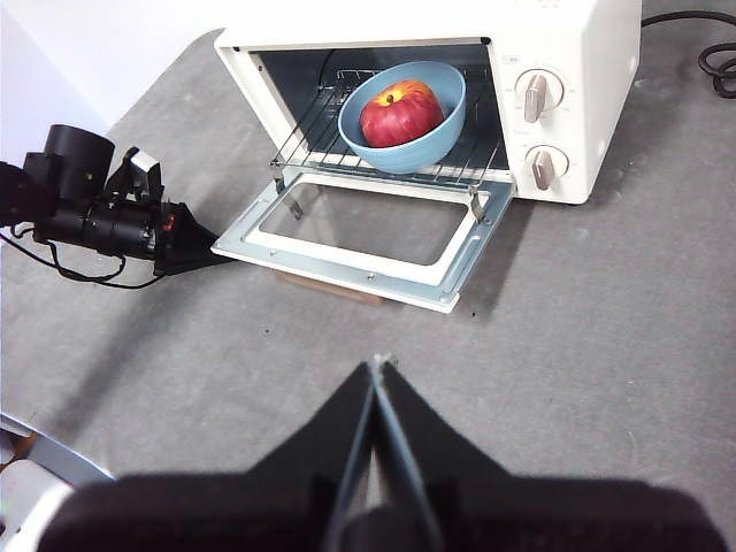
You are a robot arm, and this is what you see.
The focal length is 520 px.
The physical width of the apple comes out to 72 millimetres.
